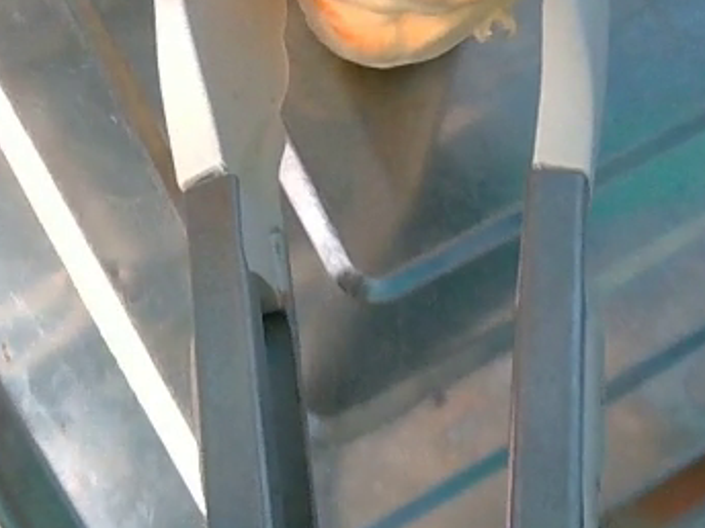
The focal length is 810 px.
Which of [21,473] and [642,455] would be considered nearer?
[21,473]

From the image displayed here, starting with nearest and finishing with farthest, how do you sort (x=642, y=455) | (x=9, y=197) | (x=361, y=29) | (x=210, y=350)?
1. (x=210, y=350)
2. (x=361, y=29)
3. (x=9, y=197)
4. (x=642, y=455)

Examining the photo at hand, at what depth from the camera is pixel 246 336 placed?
90 millimetres

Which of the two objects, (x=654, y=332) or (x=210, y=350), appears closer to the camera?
(x=210, y=350)

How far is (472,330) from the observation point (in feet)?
0.561

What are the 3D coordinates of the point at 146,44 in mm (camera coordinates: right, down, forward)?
(-40, -43, 160)

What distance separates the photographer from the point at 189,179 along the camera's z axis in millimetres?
99

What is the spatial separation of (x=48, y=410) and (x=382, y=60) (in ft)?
0.296

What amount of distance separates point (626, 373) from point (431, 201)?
0.194 feet

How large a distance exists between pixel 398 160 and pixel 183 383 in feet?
0.207

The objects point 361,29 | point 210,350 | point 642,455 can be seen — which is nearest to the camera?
point 210,350

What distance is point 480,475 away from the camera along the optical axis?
6.70 inches

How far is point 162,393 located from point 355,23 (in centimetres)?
7.9

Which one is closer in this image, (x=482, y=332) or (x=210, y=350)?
(x=210, y=350)

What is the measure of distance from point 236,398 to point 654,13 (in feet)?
0.468

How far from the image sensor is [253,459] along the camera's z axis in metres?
0.085

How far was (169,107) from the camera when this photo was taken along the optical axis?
0.337 feet

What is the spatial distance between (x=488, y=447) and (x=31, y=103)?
0.377 ft

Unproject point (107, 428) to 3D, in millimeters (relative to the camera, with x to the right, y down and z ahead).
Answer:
(-47, 32, 156)

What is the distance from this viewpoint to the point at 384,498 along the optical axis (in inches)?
6.55

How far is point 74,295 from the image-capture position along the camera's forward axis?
15.6cm

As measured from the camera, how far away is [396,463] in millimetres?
167

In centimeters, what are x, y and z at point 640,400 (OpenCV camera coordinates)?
(6.5, 3.1, 17.7)
